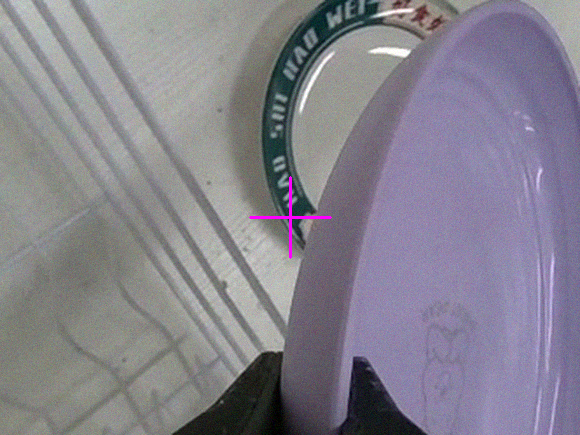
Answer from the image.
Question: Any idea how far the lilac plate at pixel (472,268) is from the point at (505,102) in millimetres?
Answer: approx. 50 millimetres

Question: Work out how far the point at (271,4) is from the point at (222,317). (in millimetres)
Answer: approx. 179 millimetres

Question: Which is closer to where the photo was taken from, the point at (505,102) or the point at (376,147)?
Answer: the point at (376,147)

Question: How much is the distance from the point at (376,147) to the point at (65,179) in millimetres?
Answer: approx. 260 millimetres

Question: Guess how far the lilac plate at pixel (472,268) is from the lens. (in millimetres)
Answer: approx. 200 millimetres

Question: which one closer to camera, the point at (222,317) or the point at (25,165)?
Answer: the point at (25,165)

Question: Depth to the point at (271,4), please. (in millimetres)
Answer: approx. 395 millimetres

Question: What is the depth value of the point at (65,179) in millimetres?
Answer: approx. 356 millimetres

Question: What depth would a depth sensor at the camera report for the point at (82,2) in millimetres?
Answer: approx. 350 millimetres

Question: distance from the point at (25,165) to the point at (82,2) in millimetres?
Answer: approx. 83 millimetres

